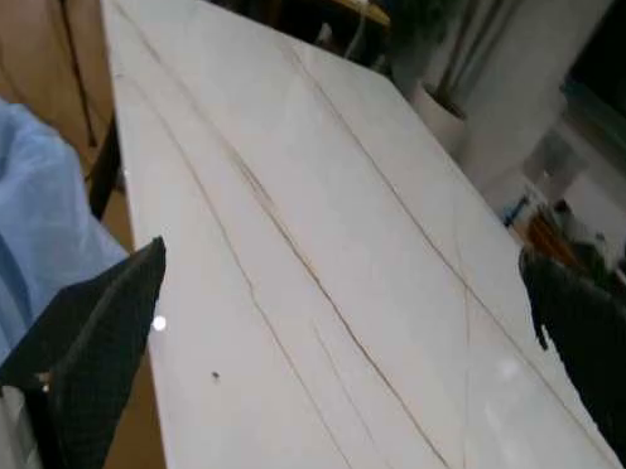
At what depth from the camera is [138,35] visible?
63.9 cm

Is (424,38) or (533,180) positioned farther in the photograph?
(424,38)

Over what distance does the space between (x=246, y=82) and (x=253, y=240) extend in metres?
0.33

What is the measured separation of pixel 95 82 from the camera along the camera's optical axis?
1.83 metres

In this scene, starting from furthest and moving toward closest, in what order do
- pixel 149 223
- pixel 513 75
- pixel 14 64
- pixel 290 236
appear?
1. pixel 513 75
2. pixel 14 64
3. pixel 290 236
4. pixel 149 223

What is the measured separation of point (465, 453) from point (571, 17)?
252.2cm

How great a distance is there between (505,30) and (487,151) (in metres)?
0.57

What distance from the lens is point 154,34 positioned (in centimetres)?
67.0

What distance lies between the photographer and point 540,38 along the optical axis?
2439 mm

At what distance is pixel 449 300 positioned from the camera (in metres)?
0.59

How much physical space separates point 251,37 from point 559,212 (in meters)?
1.78

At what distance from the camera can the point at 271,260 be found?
46.0 centimetres

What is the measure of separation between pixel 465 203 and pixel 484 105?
2.12 metres

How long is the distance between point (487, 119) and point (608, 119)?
2.494ft

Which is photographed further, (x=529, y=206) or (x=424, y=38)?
(x=424, y=38)

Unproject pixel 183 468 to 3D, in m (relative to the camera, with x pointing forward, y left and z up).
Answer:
(0.277, 0.090, -0.122)

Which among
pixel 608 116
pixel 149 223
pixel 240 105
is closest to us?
pixel 149 223

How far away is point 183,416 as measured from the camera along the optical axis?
0.30m

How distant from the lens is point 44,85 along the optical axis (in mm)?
1680

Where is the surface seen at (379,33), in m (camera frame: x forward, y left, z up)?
(2.063, -0.332, 0.757)

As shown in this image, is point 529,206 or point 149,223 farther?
point 529,206

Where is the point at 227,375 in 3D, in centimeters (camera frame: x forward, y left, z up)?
(34.1, 7.2, -8.9)

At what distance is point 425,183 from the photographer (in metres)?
0.83
